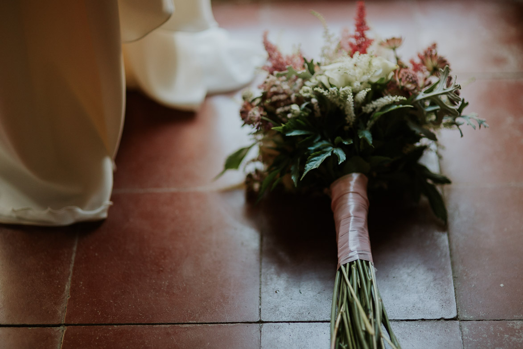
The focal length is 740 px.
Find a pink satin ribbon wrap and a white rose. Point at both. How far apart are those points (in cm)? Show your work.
Pink satin ribbon wrap: pixel (351, 218), depth ≈ 85.8 cm
White rose: pixel (356, 72), depth ≈ 84.4 cm
Difference across the image ≈ 16.8 cm
Depth difference = 85.8 - 84.4 = 1.4 cm
Total distance = sqrt(difference across the image^2 + depth difference^2) = sqrt(16.8^2 + 1.4^2) = 16.9 cm
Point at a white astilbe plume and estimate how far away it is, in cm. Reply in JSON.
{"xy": [328, 42], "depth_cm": 90.1}
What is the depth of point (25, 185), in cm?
93.1
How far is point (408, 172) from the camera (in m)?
0.941
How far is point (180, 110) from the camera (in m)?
1.088
